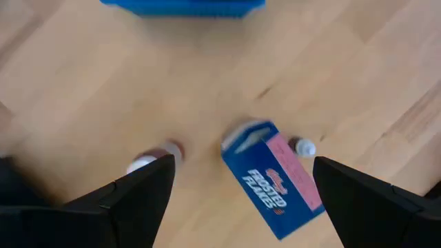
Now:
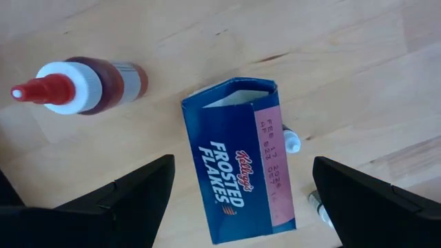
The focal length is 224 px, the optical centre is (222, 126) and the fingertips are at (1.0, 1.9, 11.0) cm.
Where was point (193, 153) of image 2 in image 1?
[240, 183]
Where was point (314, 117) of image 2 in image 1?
[318, 120]
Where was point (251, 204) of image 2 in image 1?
[290, 201]
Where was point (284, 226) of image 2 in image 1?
[320, 208]
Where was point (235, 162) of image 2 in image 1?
[268, 177]
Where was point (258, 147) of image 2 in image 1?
[277, 162]
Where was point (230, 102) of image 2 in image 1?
[249, 143]
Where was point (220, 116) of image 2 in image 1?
[247, 154]
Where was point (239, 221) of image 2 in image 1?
[289, 216]
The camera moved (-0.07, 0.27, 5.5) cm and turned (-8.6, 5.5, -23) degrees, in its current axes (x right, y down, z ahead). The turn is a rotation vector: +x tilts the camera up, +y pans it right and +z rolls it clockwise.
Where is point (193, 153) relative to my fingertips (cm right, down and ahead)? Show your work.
Same point in image 1: (240, 183)
Lens distortion: small, but the point shifts too little to triangulate reliably
Depth by eye ≈ 9.8 cm
Right of the camera = (x − centre x) × depth / focal length = (193 − 222) × 9.8 / 224 = -1.3 cm
Down from the camera = (y − centre y) × depth / focal length = (153 − 126) × 9.8 / 224 = 1.2 cm
Offset = (right, down, depth) − fingertips = (-1.3, 1.2, 9.8) − (1.0, 1.9, 11.0) = (-2.3, -0.7, -1.2) cm
Between the fingers? maybe
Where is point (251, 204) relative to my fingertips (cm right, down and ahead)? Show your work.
Same point in image 1: (290, 201)
Lens distortion: small
Corrected for the turn = (290, 201) rotated by (8.6, -5.5, 23) degrees = (239, 180)
Shift in y = 180 − 204 = -24 px
Pixels from centre = 180 − 126 = 54 px
Depth = (focal length × move down − pixels from centre × move ahead) / shift = (224 × 0.27 − 54 × 5.5) / (-24) = (60.48 − 297) / (-24) = -236.52 / (-24) = 9.9 cm
Right of the camera = (x − centre x) × depth / focal length = (251 − 222) × 9.9 / 224 = 1.3 cm
Down from the camera = (y − centre y) × depth / focal length = (204 − 126) × 9.9 / 224 = 3.4 cm
Offset = (right, down, depth) − fingertips = (1.3, 3.4, 9.9) − (1.0, 1.9, 11.0) = (0.3, 1.5, -1.1) cm
Between the fingers? maybe
